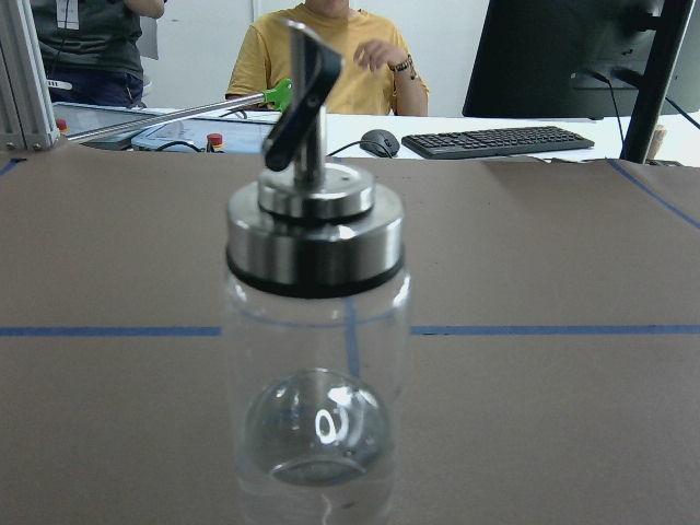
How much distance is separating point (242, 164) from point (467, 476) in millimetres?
508

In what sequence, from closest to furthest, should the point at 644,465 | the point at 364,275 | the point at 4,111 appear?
the point at 364,275
the point at 644,465
the point at 4,111

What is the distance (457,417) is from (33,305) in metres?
0.31

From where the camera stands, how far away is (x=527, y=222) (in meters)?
0.55

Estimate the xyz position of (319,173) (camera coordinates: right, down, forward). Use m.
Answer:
(-0.009, -0.024, 0.140)

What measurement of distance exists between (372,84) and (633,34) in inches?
33.02

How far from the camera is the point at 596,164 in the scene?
0.74 m

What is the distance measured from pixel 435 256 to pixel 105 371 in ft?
0.95

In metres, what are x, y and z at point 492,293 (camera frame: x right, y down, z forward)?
(0.117, 0.027, 0.418)

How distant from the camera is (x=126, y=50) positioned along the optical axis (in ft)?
5.18

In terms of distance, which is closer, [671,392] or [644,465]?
[644,465]

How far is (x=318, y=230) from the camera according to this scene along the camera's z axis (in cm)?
13.6

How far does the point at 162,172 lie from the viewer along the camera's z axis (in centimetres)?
62.3

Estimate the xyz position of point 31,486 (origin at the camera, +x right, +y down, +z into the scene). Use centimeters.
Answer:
(-15.5, 10.9, 24.3)

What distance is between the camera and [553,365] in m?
0.34

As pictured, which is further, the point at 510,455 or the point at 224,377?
the point at 224,377

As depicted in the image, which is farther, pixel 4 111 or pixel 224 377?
pixel 4 111

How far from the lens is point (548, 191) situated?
63.4 cm

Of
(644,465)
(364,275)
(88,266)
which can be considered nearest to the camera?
(364,275)

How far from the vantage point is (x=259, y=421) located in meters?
0.17

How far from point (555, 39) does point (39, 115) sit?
0.73 meters

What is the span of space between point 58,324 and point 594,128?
135.4 cm

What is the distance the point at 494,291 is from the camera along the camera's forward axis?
0.42 meters
